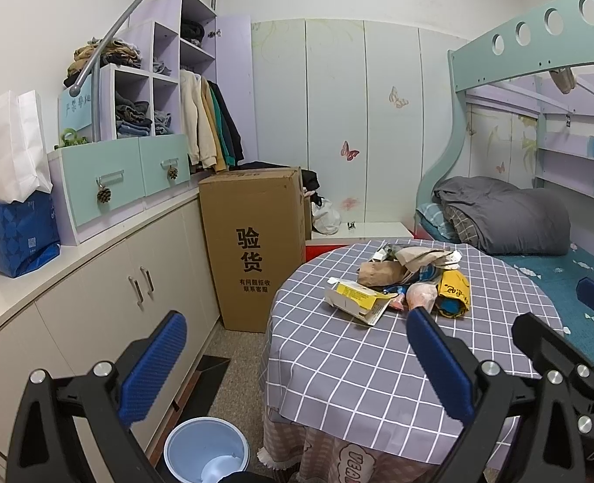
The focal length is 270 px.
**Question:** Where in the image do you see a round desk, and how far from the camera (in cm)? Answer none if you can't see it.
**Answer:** (337, 363), 32.5 centimeters

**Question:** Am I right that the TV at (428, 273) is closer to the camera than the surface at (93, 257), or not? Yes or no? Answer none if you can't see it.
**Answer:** none

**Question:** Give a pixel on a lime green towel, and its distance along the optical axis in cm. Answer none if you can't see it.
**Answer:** none

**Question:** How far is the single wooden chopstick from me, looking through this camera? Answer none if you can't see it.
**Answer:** none

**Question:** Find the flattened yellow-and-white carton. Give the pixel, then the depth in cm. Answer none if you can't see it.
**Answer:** (359, 300), 38.9 centimeters

